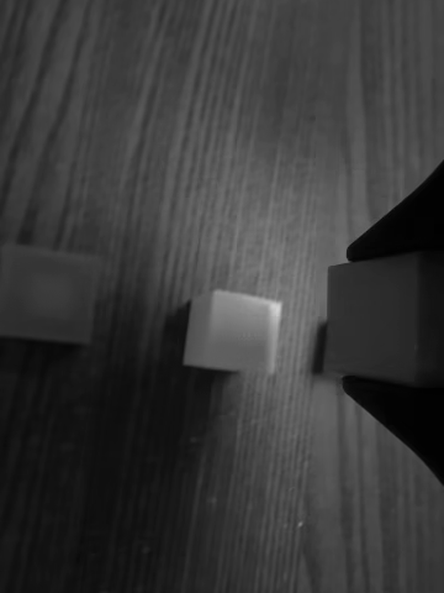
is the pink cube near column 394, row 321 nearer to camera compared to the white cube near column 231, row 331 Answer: yes
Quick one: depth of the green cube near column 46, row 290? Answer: approx. 116 mm
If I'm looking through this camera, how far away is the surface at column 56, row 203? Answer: approx. 144 mm
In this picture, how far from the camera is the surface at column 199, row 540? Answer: approx. 144 mm
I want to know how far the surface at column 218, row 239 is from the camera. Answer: approx. 163 mm
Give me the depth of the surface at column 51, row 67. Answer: approx. 150 mm
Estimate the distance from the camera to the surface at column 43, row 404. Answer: approx. 134 mm
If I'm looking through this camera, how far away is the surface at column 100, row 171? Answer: approx. 151 mm
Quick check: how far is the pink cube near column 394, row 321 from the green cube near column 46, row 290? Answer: approx. 93 mm
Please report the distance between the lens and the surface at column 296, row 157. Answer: approx. 181 mm
